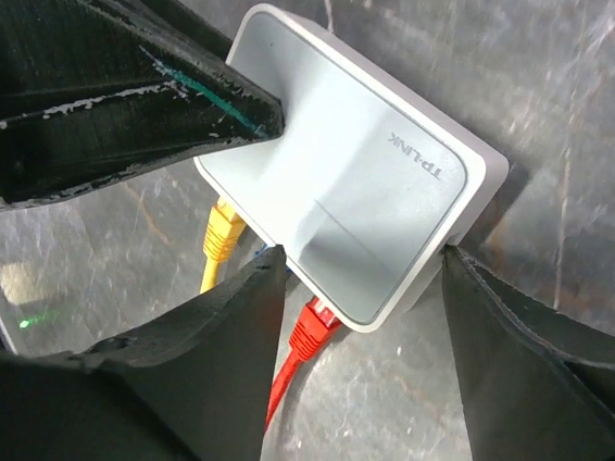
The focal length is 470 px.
[request] Judged from the camera's view, is the sentence 'the yellow plug seen at [225, 222] is not on the gripper's right' false or true?
[reply] true
[request] If a loop walks image rows from top to bottom, which of the red connector seen at [317, 325] or the yellow plug seen at [225, 222] does it hit first?
[reply] the yellow plug
